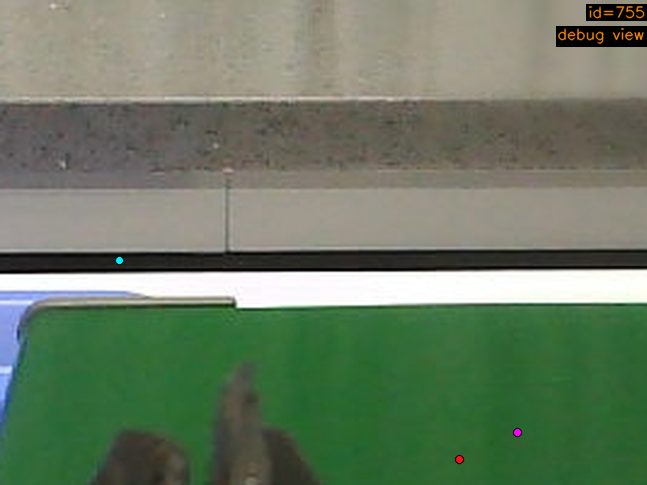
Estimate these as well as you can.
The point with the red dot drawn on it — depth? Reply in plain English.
Roughly 35.7 centimeters.

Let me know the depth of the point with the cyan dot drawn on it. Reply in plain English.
I'd say 62.5 centimeters.

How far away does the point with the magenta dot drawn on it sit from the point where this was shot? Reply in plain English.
Looks like 37.2 centimeters.

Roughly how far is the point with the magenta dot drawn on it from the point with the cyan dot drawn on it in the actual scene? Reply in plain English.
Approximately 30.8 centimeters.

